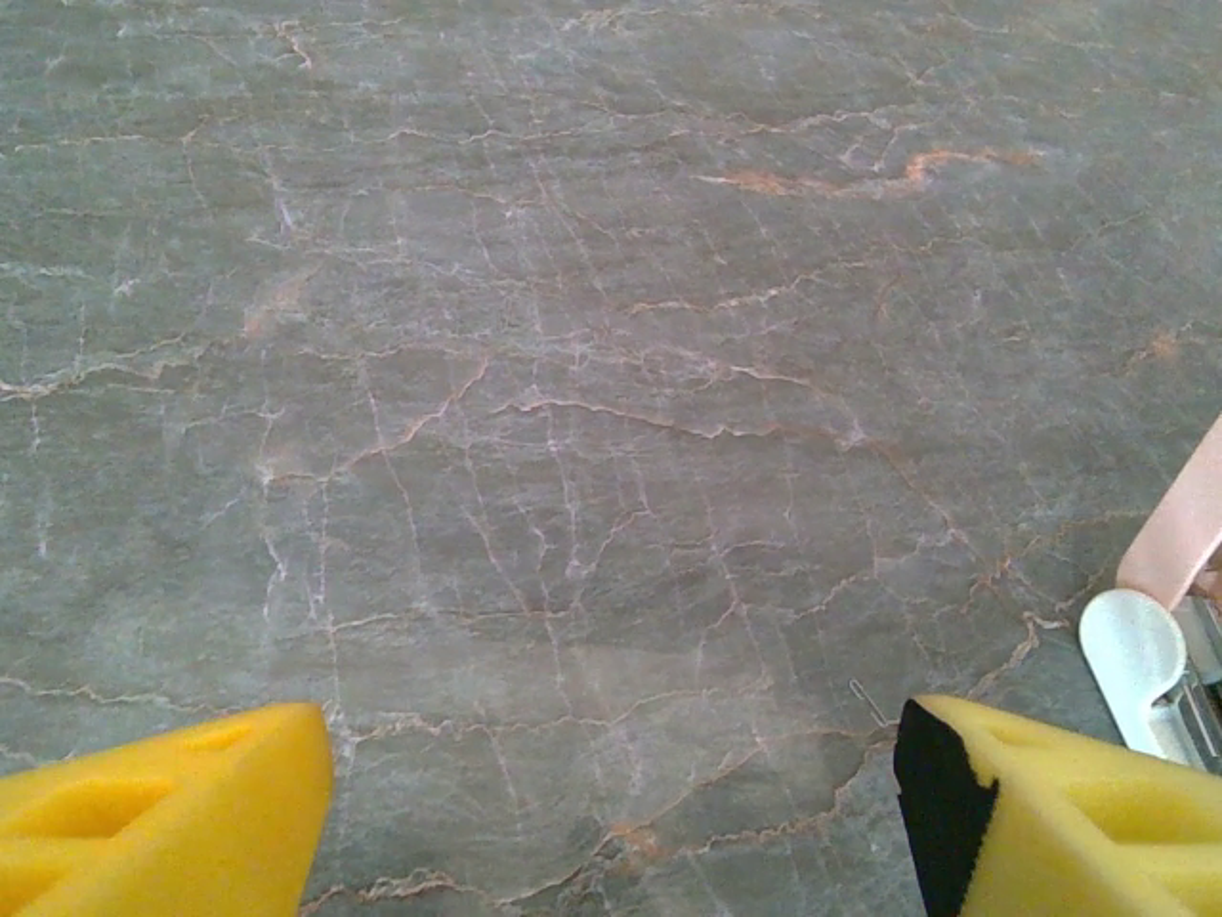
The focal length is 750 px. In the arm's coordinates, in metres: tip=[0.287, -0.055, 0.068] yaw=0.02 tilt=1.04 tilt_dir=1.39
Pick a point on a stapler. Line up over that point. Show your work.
Stapler: at (1148, 631)
Going straight down, the gripper lands at: (517, 801)
Error right in the picture ≈ 0.149 m
Error up in the picture ≈ 0.040 m
Picture right, in the arm's axes = (cos(yaw), sin(yaw)) = (cos(0.02), sin(0.02)) = (1.000, 0.020)
Picture up, in the arm's axes = (-sin(yaw), cos(yaw)) = (-0.020, 1.000)
Move = error right * picture right + error up * picture up = 0.149 * (1.000, 0.020) + 0.040 * (-0.020, 1.000) = (0.148, 0.043) m
Target = tip + move = (0.287, -0.055) + (0.148, 0.043) = (0.435, -0.012) m
Length of the move = sqrt(0.148^2 + 0.043^2) = 0.154 m
Lined up to begin with (within 0.02 m)? 0.154 >= 0.02, so no
